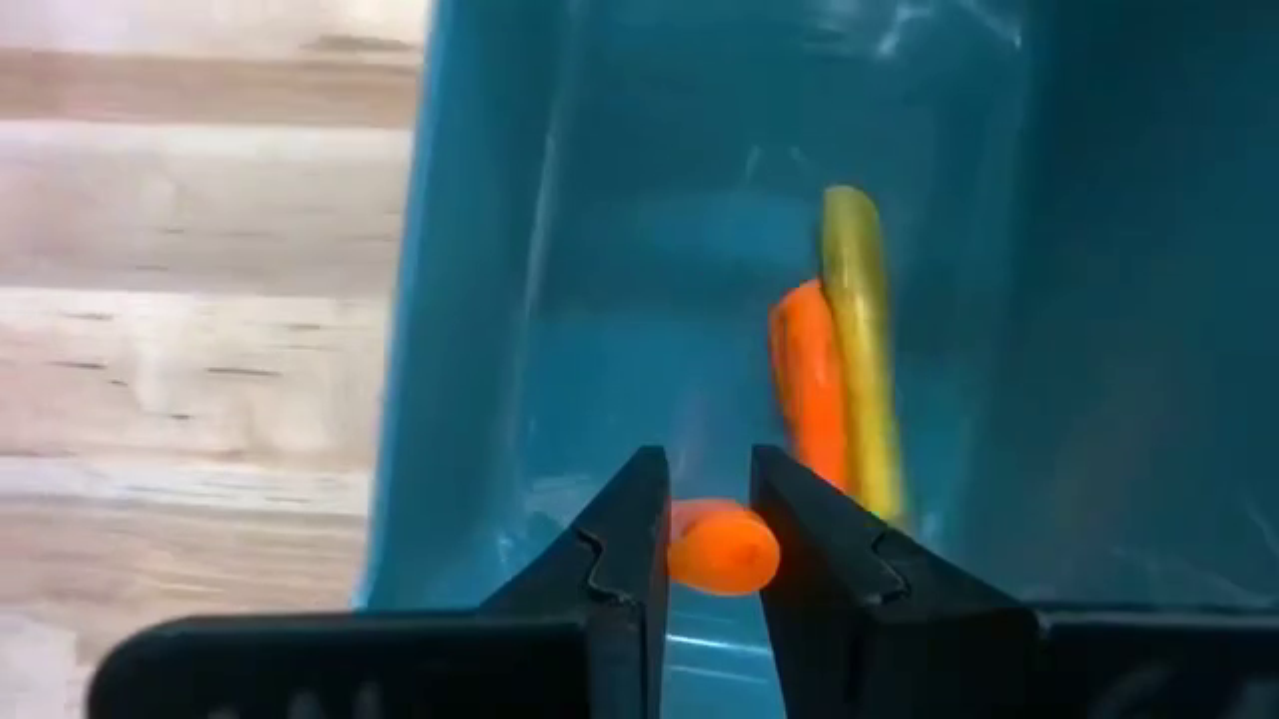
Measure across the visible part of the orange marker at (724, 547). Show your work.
Physical span ≈ 1.3 cm
Edges: (724, 500), (724, 596)
Apparent span = 596 - 500 = 96 px
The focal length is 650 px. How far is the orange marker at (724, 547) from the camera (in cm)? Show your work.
Distance from the camera = focal length · physical span / apparent span = 650 · 1.3 / 96 = 8.8 cm
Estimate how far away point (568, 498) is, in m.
0.17
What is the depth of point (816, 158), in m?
0.16
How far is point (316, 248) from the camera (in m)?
0.17
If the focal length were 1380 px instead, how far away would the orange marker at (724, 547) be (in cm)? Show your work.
Distance from the camera = focal length · physical span / apparent span = 1380 · 1.3 / 96 = 18.7 cm
